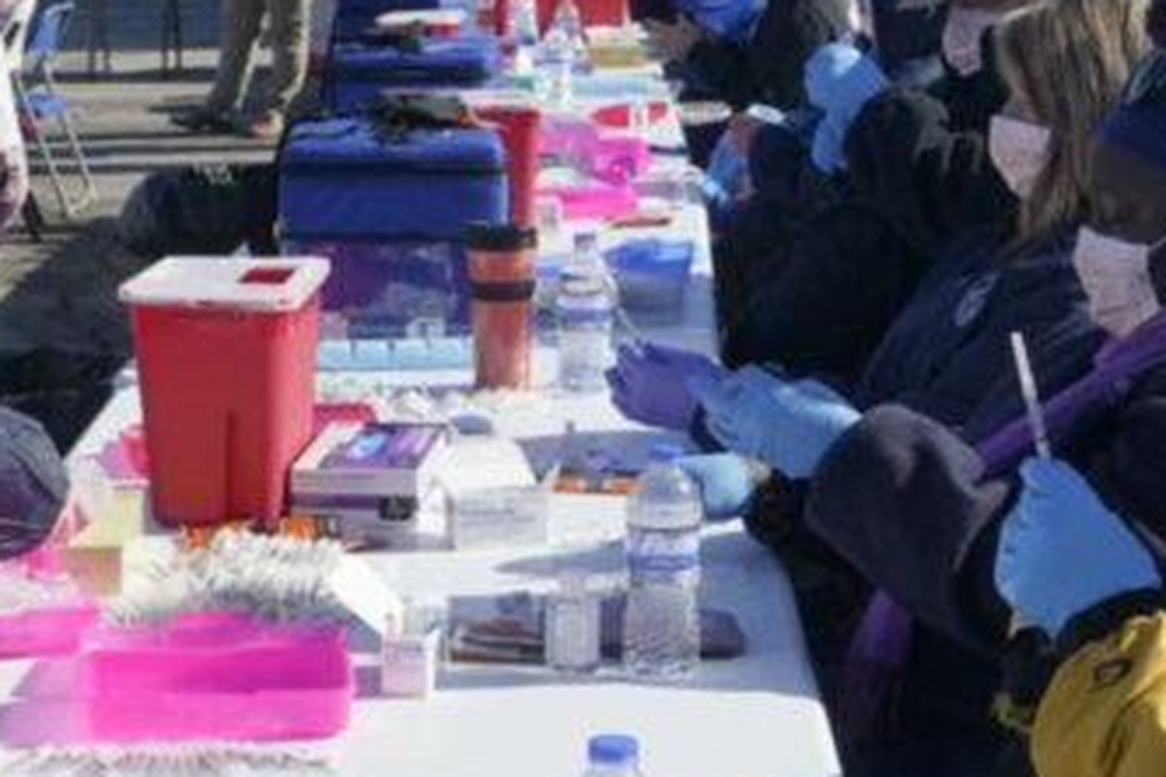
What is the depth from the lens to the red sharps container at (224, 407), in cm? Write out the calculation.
Opposite edges: (224, 256), (224, 524)
Physical size parallel to the image plane: about 30.4 cm
Size in pixels = 524 - 256 = 268 px
Focal length: about 2490 px
Depth = focal length * physical size / size in pixels = 2490 * 30.4 / 268 = 282.4 cm
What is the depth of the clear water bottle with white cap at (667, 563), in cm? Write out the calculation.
Opposite edges: (663, 450), (660, 677)
Physical size parallel to the image plane: about 22.9 cm
Size in pixels = sqrt((663 - 660)^2 + (677 - 450)^2) = 227 px
Depth = focal length * physical size / size in pixels = 2490 * 22.9 / 227 = 251.2 cm
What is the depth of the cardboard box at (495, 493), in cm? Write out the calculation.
Opposite edges: (495, 436), (495, 549)
Physical size parallel to the image plane: about 13.1 cm
Size in pixels = 549 - 436 = 113 px
Depth = focal length * physical size / size in pixels = 2490 * 13.1 / 113 = 288.7 cm
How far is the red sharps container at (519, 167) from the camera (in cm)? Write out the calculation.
Opposite edges: (487, 91), (533, 227)
Physical size parallel to the image plane: about 24.3 cm
Size in pixels = sqrt((533 - 487)^2 + (227 - 91)^2) = 144 px
Depth = focal length * physical size / size in pixels = 2490 * 24.3 / 144 = 420.2 cm
